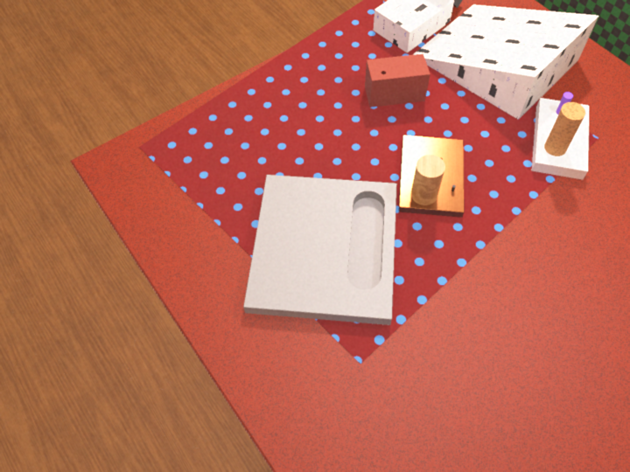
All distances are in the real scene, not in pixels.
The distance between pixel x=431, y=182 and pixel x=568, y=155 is 200 mm.
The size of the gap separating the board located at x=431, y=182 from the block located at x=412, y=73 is 65 mm.
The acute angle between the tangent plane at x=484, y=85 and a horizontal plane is 90 deg.
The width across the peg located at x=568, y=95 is 12 mm.
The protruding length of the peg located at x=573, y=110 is 67 mm.
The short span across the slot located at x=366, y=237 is 38 mm.
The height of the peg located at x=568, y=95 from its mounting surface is 31 mm.
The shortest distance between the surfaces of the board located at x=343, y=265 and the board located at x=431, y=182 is 5 mm.
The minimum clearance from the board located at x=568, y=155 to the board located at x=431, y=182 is 87 mm.
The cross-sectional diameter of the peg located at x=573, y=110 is 28 mm.
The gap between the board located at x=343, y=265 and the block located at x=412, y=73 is 137 mm.
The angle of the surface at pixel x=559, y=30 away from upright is 67 deg.
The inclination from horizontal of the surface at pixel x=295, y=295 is 0 deg.
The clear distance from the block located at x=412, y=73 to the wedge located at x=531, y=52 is 33 mm.
